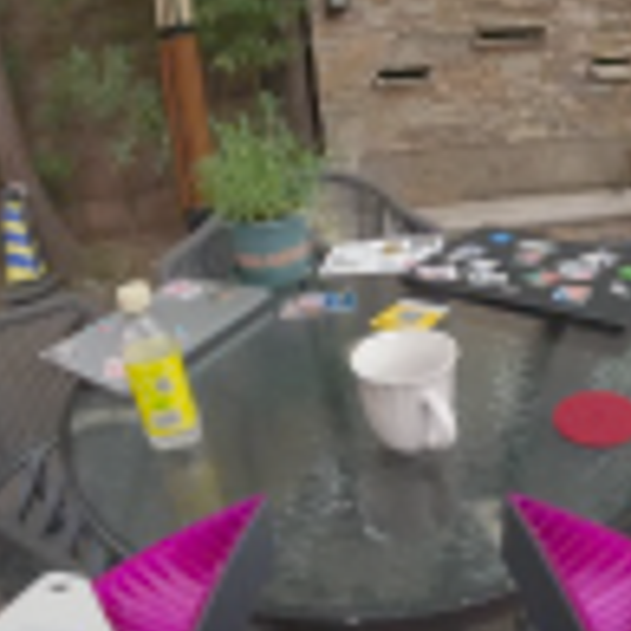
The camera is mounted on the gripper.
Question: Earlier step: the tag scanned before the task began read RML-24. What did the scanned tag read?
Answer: The scanned tag read RML-24.

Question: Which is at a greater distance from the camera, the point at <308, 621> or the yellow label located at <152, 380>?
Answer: yellow label located at <152, 380>

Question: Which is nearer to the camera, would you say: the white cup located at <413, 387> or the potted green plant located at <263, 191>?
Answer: white cup

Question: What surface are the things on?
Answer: A glass-topped outdoor table

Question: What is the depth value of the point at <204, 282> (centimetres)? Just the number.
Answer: 95.0

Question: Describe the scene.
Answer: A round glass table stands outdoors with chairs around it and a stone wall behind. On it are a white mug, a bottle with a yellow label, a potted green plant, a red disc and flat items covered in stickers. Two magenta gripper fingers reach in from the bottom of the view.

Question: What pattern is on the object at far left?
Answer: It has blue and yellow stripes.

